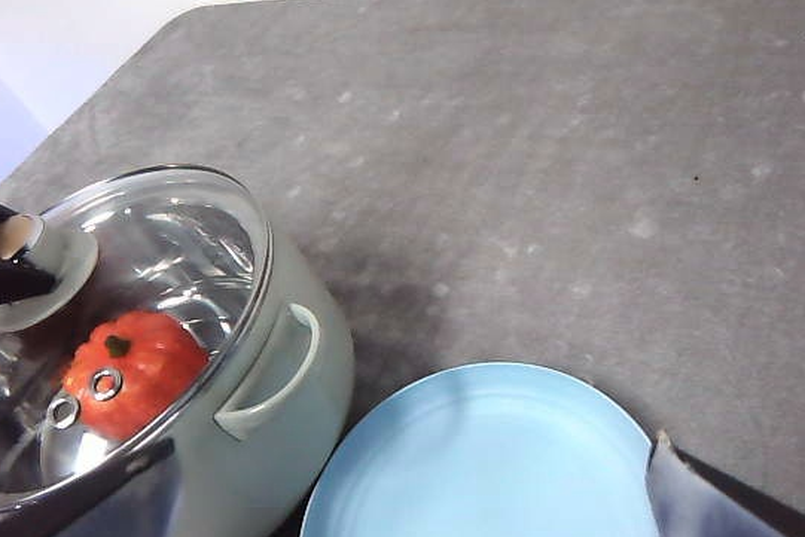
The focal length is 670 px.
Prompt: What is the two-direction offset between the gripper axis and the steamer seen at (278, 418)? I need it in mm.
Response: To center the steamer seen at (278, 418) on the tool axis, the gripper moves 70 millimetres to the left and 96 millimetres down.

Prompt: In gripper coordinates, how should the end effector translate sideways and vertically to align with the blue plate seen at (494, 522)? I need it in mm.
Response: The sideways and vertical offset from the gripper's axis to the blue plate seen at (494, 522) is 43 millimetres to the right and 162 millimetres down.

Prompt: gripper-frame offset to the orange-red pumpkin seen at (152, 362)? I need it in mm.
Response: The hand-frame displacement from the fingertips to the orange-red pumpkin seen at (152, 362) is 152 millimetres to the left, 87 millimetres down and 239 millimetres forward.

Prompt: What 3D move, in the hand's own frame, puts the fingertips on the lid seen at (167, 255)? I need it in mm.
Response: The fingertips will meet the lid seen at (167, 255) after a gripper-frame move of 172 millimetres to the left, 50 millimetres down and 337 millimetres forward.

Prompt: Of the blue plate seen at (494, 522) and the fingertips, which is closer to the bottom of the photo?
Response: The blue plate seen at (494, 522) is nearer the bottom of the photo than the fingertips.

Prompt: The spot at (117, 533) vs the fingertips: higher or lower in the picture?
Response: The spot at (117, 533) is lower in the picture.

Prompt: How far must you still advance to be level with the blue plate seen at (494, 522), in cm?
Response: Counting only the direction the gripper points, the blue plate seen at (494, 522) is ahead of the jaw tips by 19 centimetres.

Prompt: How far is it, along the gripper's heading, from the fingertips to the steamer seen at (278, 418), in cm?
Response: The steamer seen at (278, 418) lies ahead of the gripper tips, along the gripper axis, by 19 centimetres.

